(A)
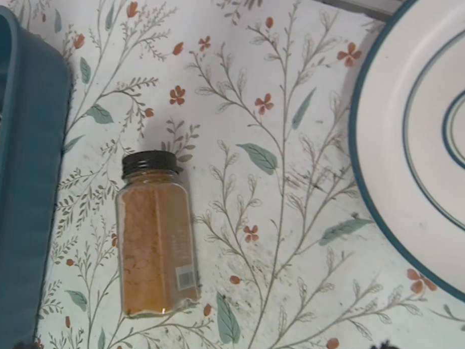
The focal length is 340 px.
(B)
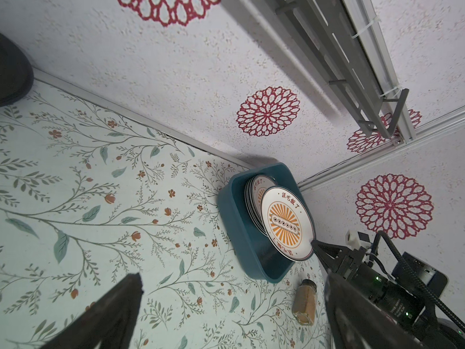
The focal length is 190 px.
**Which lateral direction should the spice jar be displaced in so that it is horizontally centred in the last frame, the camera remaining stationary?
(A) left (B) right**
A

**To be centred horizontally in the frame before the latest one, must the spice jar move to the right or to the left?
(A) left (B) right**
B

